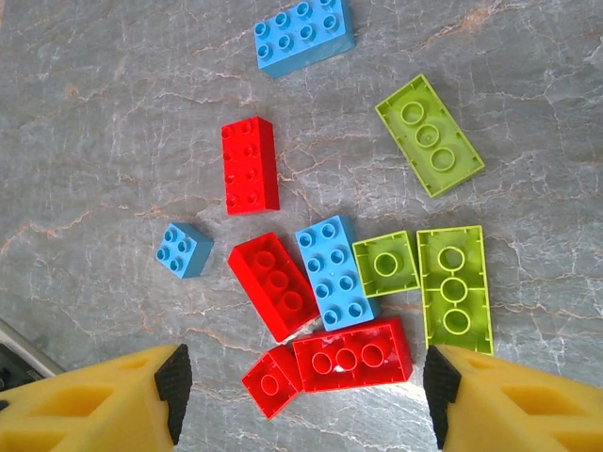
So how far away from us is the spot at pixel column 299, row 413 in this picture?
10 in

From the viewpoint of this shot, is the spot at pixel column 537, row 252 under 13 in away?
yes

Tell me the distance from the camera to the upturned red lego at pixel column 351, row 355.
8 in

